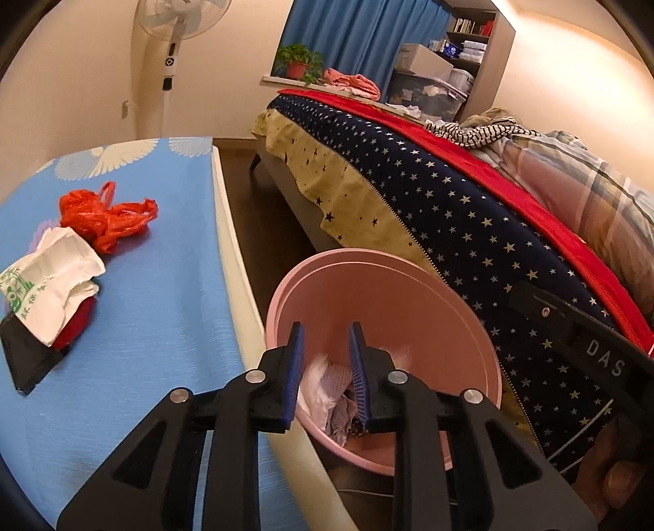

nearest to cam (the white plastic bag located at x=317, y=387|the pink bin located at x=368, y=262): the pink bin
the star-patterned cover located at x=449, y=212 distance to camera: 28.7 cm
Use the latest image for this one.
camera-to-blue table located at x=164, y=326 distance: 15.1 cm
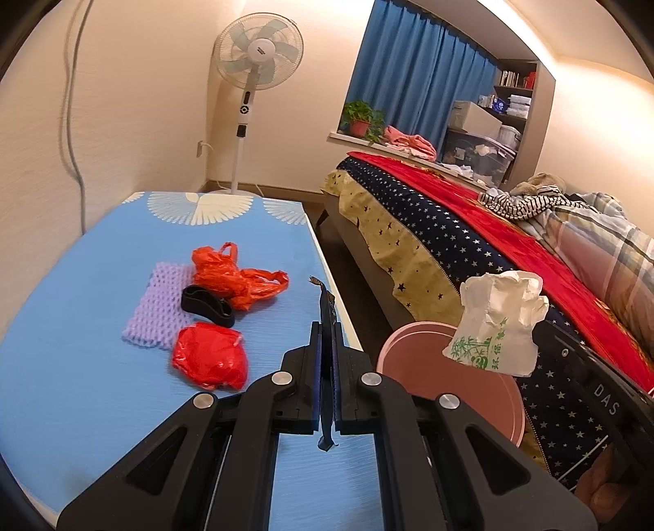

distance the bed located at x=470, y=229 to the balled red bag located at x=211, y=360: 48.8 cm
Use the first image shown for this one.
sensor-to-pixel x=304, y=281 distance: 25.1 cm
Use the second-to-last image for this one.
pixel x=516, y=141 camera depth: 50.8 cm
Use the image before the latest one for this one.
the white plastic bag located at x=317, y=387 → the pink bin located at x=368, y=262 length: 22.5 cm
